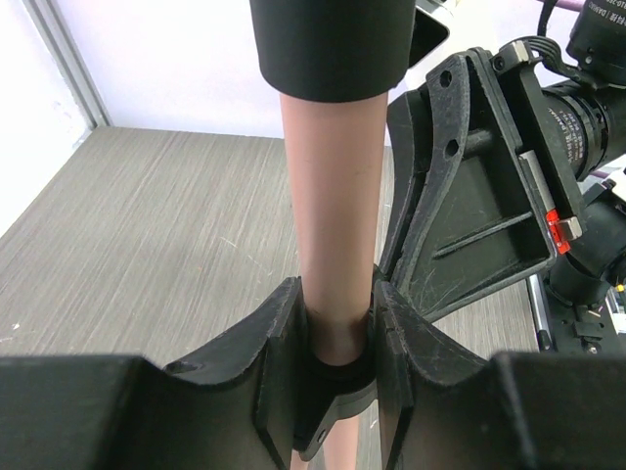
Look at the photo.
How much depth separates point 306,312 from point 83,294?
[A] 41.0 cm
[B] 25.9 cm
A
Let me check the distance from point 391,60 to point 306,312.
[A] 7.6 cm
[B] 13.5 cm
A
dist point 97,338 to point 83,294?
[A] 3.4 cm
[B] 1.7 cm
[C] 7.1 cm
C
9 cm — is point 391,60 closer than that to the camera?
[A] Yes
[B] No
A
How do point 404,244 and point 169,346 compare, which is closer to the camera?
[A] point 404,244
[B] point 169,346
A
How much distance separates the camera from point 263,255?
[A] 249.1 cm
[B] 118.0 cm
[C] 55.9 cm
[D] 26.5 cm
C
